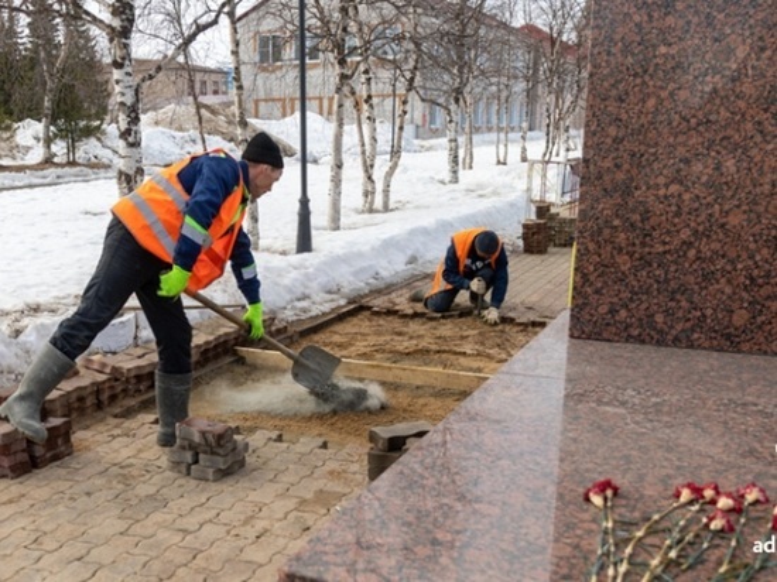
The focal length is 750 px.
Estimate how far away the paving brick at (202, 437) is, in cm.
381.6
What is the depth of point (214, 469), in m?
3.83
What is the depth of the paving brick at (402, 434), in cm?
371.9
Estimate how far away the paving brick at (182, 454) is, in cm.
390.2
